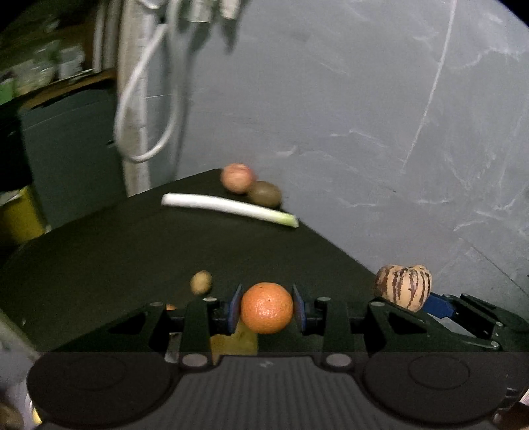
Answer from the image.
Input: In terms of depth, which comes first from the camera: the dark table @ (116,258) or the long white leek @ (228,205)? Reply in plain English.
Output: That's the dark table.
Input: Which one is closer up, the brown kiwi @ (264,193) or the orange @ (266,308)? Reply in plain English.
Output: Looks like the orange.
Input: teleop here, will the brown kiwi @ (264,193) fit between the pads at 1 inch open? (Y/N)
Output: N
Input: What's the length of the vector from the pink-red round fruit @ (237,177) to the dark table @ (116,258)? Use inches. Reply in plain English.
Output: Looks like 11 inches.
